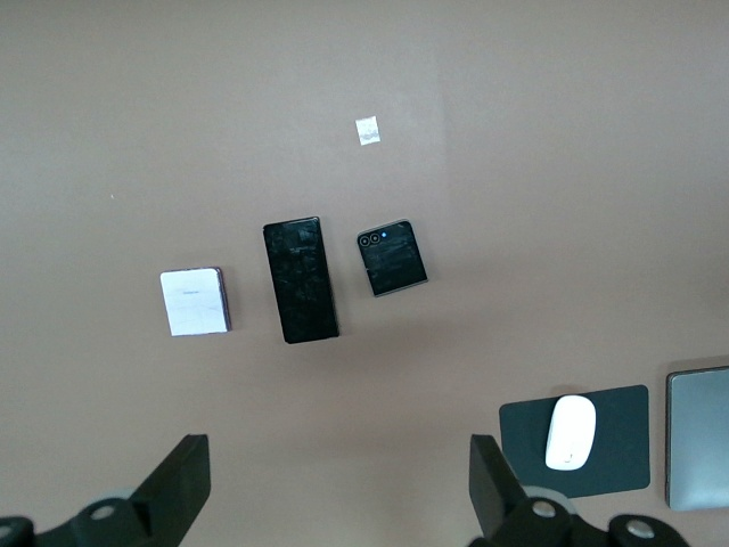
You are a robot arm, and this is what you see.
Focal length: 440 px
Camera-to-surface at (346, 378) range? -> Around 0.597m.
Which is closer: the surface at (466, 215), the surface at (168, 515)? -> Going with the surface at (168, 515).
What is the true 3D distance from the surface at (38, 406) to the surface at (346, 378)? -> I get 0.429m.
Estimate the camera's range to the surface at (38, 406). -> I'd estimate 0.605m.
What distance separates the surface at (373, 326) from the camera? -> The surface at (373, 326) sits about 0.583m away.
